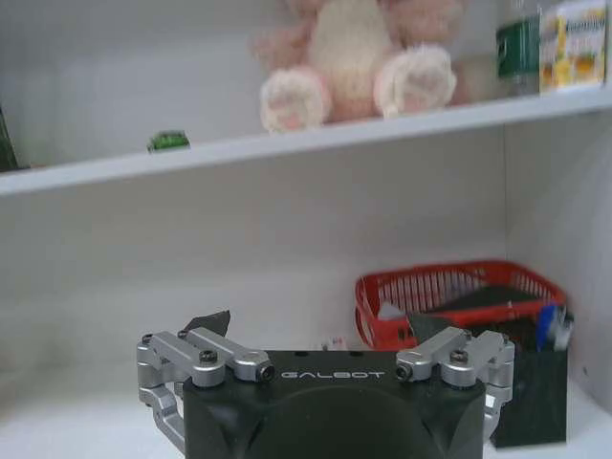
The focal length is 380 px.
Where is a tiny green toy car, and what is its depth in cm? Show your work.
Location: (169, 141)
Endpoints: (149, 144), (186, 137)
Span in the image = sqrt((186 - 149)^2 + (144 - 137)^2) = 38 px
True span ≈ 4.2 cm
Distance = focal length * true span / span in the image = 380 * 4.2 / 38 = 42.0 cm
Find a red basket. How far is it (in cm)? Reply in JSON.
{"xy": [449, 293], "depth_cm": 61.0}
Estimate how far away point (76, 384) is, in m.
0.623
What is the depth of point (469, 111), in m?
0.333
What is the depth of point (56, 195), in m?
0.613
